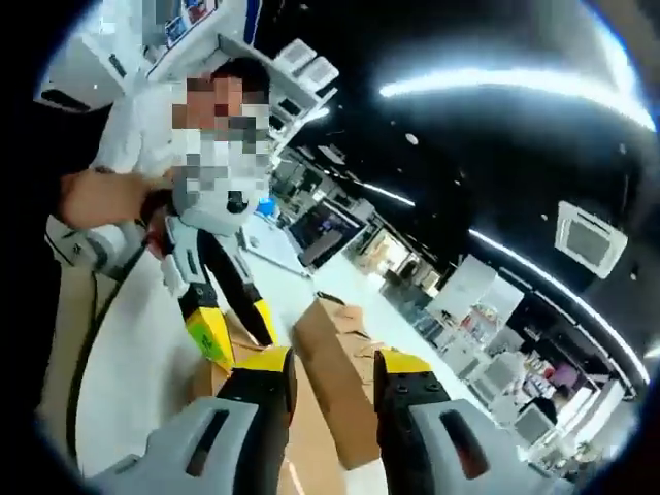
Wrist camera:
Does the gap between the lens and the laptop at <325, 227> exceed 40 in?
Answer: no
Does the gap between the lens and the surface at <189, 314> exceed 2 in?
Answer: yes
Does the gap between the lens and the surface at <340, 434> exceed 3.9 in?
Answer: yes
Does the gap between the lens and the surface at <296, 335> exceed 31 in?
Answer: no
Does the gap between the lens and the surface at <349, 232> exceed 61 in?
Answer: no
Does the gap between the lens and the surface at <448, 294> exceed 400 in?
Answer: no
